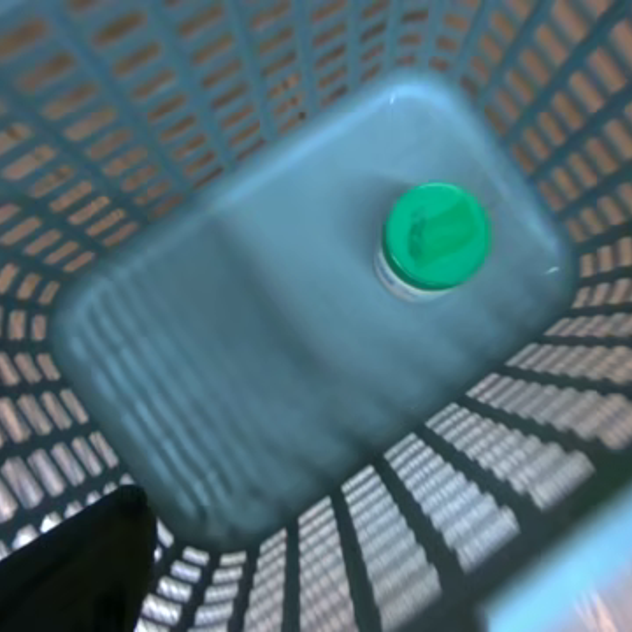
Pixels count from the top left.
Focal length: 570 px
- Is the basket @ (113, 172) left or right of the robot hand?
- Left
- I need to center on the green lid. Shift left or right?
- Right
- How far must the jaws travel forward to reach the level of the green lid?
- About 0.270 m
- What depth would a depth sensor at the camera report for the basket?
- About 0.333 m
